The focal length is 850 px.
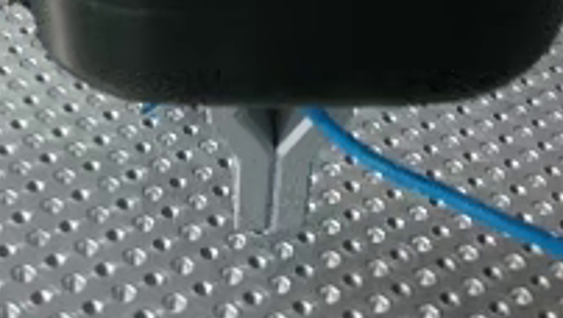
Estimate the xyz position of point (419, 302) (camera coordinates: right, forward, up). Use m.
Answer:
(0.056, 0.354, -0.059)

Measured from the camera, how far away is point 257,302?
33.8 centimetres

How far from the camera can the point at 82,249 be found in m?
0.345

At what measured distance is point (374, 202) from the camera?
40.0 centimetres

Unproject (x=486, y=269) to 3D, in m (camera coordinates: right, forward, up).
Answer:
(0.088, 0.379, -0.048)

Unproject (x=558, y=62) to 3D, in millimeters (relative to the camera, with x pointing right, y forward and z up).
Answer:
(166, 531, 58)

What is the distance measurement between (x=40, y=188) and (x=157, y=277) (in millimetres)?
72

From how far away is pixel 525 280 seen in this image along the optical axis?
37.7 centimetres

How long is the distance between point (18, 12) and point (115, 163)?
0.140 meters

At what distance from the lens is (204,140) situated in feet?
1.349

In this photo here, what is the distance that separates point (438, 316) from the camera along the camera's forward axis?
35.1cm

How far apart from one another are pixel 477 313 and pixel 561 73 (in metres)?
0.219

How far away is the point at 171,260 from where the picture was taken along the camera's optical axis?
1.135ft

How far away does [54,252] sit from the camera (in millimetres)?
337

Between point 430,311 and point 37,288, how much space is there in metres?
0.159

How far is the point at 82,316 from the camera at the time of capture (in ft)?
1.035

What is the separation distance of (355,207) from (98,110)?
0.439ft
